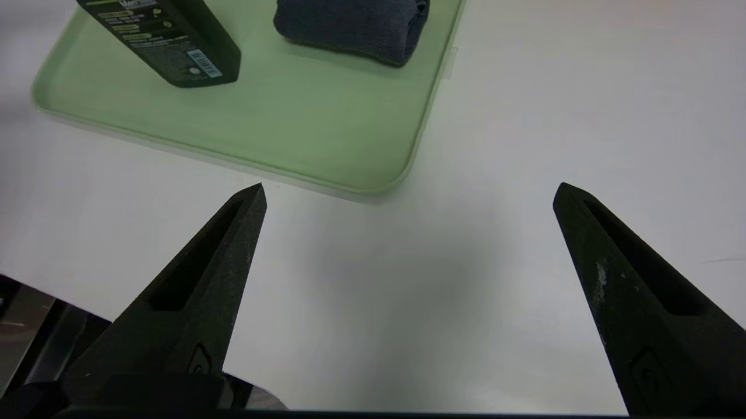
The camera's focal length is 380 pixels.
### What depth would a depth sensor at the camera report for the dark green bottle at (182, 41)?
10.9 in

